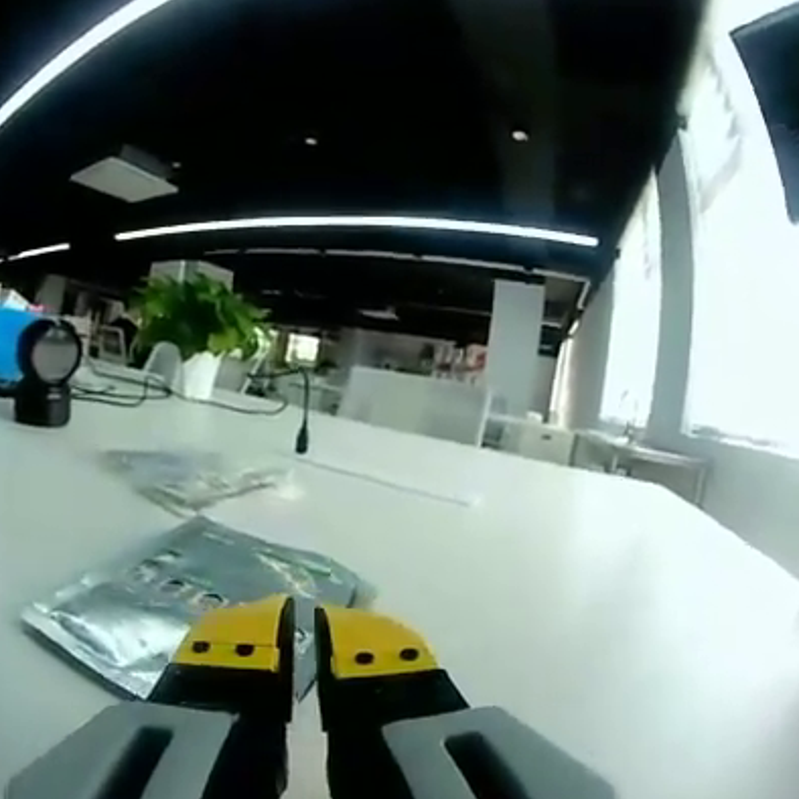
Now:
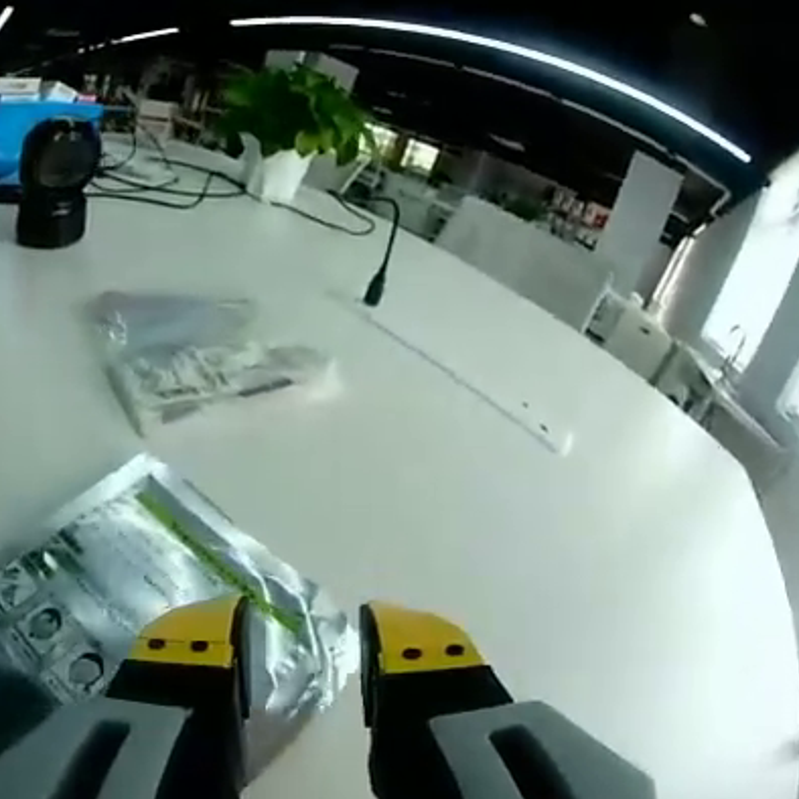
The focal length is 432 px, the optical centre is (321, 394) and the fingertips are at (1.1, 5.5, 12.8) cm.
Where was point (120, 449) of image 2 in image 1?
[171, 522]
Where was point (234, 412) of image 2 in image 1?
[236, 508]
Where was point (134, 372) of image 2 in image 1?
[161, 486]
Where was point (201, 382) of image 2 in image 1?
[211, 488]
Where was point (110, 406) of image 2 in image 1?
[151, 505]
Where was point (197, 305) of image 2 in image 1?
[185, 454]
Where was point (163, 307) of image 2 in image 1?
[158, 456]
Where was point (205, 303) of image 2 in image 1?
[189, 454]
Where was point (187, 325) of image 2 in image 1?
[182, 465]
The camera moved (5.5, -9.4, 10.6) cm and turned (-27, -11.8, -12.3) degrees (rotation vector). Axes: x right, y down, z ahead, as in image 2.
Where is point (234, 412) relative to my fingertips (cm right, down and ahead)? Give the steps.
Match in image 1: (236, 508)
Lens distortion: small
With the camera's turn undone = (236, 508) rotated by (27, 11.8, 12.3) degrees = (327, 290)
Shift in y = 290 - 412 = -122 px
Pixels from centre = 290 - 394 = -104 px
Depth = (focal length × move down - pixels from centre × move ahead) / shift = (432 × (-9.4) - (-104) × 10.6) / (-122) = (-4060.8 - (-1102.4)) / (-122) = -2958.4 / (-122) = 24.2 cm
Right of the camera = (x - centre x) × depth / focal length = (234 - 321) × 24.2 / 432 = -4.9 cm
Down from the camera = (y - centre y) × depth / focal length = (412 - 394) × 24.2 / 432 = 1.0 cm
Offset = (right, down, depth) - fingertips = (-4.9, 1.0, 24.2) - (1.1, 5.5, 12.8) = (-6.0, -4.5, 11.4) cm
Would the fingertips close on that exact spot? no
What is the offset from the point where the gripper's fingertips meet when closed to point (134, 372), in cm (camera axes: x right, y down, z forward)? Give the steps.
Match in image 1: (161, 486)
Lens distortion: small
With the camera's turn undone = (161, 486) rotated by (27, 11.8, 12.3) degrees = (261, 253)
Shift in x = 261 - 134 = 127 px
Pixels from centre = 261 - 321 = -60 px
Depth = (focal length × move right - pixels from centre × move ahead) / shift = (432 × 5.5 - (-60) × 10.6) / 127 = (2376 - (-636)) / 127 = 3012 / 127 = 23.7 cm
Right of the camera ≈ -11.0 cm
Down from the camera ≈ -1.3 cm
Offset = (right, down, depth) - fingertips = (-11.0, -1.3, 23.7) - (1.1, 5.5, 12.8) = (-12.1, -6.8, 10.9) cm
Would the fingertips close on that exact spot? no
